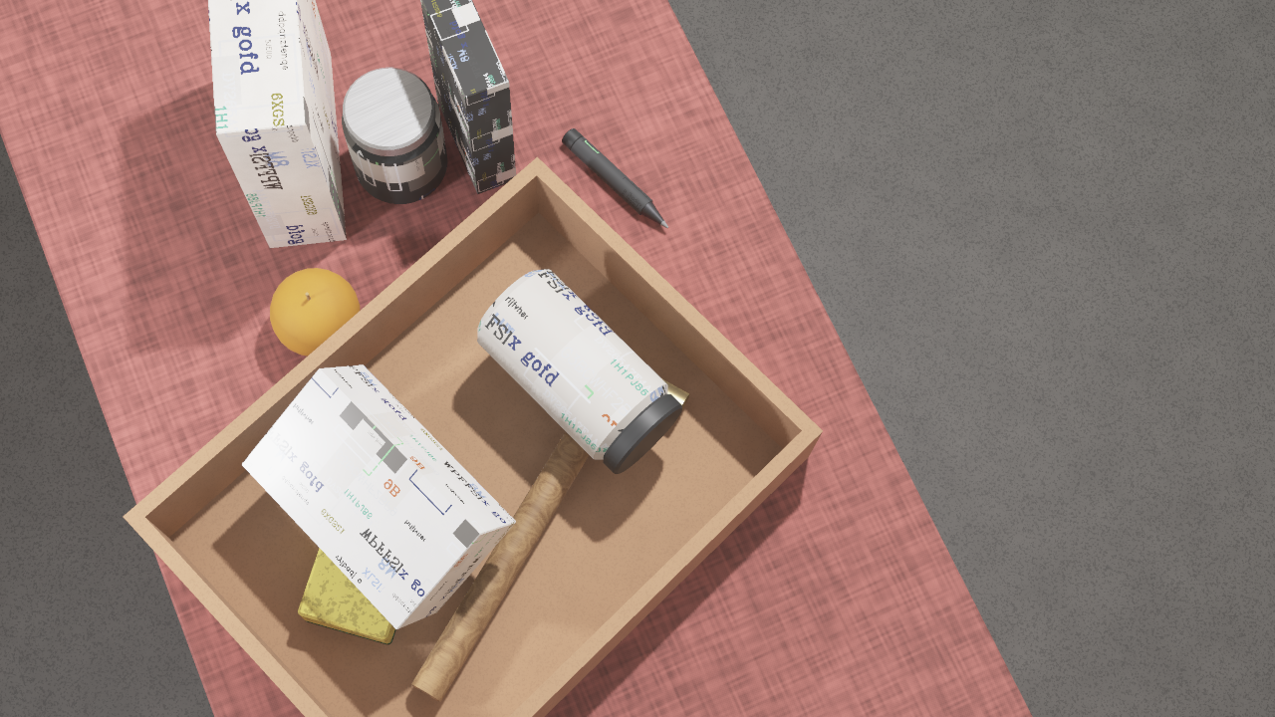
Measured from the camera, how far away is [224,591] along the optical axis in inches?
47.47

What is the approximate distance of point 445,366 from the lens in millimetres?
1265

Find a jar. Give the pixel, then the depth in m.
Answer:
[578, 369], 1.165 m

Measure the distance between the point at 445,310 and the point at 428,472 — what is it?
0.20m

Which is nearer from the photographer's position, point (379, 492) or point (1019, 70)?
point (379, 492)

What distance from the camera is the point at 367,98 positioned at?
1223 mm

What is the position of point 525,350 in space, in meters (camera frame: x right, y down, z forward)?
(-0.080, -0.006, 1.175)

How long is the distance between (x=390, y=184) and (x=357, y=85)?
3.27 inches

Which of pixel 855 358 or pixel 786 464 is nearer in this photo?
pixel 786 464

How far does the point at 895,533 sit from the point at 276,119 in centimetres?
54.6

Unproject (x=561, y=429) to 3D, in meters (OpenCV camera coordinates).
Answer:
(-0.058, 0.055, 1.253)

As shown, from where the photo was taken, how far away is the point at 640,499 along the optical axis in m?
1.24

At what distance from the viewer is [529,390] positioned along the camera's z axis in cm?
119.2

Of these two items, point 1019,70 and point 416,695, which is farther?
point 1019,70

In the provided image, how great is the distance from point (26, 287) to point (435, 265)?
0.89m

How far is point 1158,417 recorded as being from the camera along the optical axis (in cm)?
191.5

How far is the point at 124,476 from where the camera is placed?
1.85m

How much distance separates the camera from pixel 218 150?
1316 millimetres
